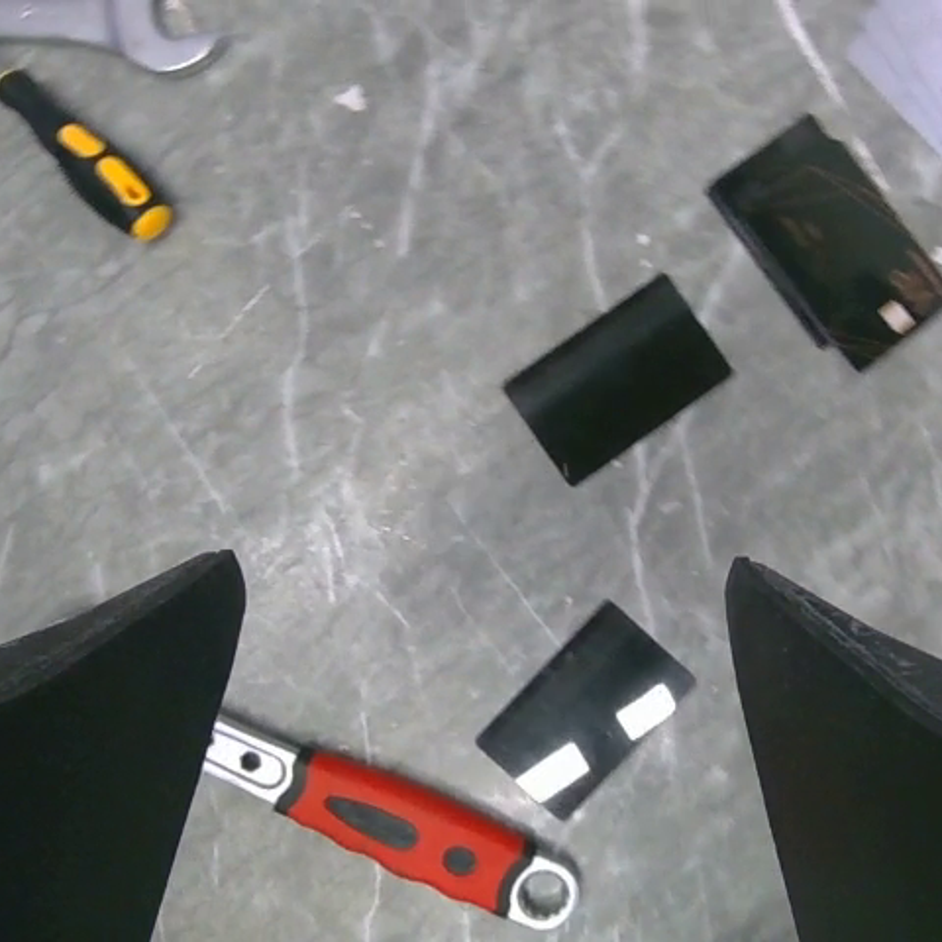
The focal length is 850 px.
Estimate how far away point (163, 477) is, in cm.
36.1
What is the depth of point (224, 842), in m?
0.37
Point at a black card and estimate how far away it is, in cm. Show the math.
Position in the image: (833, 246)
Edge pixels: (759, 150), (901, 336)
Span in the image = sqrt((901 - 759)**2 + (336 - 150)**2) = 234 px
Actual span ~ 9.9 cm
Depth = focal length * actual span / span in the image = 850 * 9.9 / 234 = 36.0 cm
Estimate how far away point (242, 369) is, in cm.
36.0
